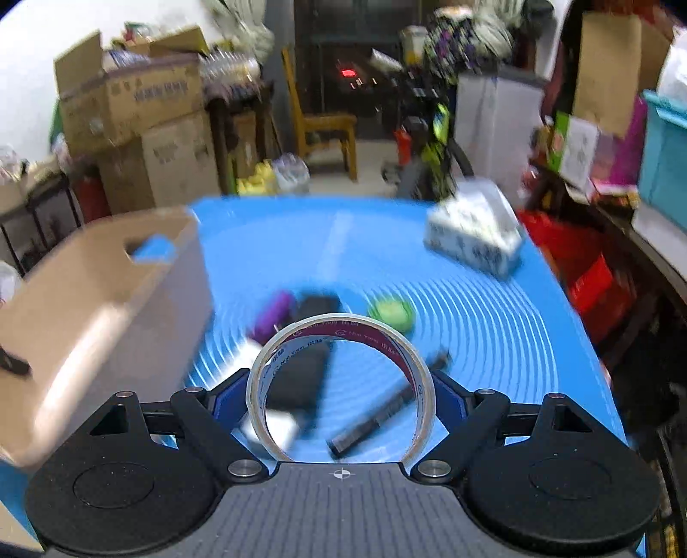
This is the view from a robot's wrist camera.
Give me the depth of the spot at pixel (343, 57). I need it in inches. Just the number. 92
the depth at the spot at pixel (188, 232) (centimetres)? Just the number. 27
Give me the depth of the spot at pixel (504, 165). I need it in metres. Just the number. 1.22
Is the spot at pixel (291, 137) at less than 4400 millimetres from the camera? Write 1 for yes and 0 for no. 1
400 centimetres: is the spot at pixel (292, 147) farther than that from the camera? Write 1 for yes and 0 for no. 0
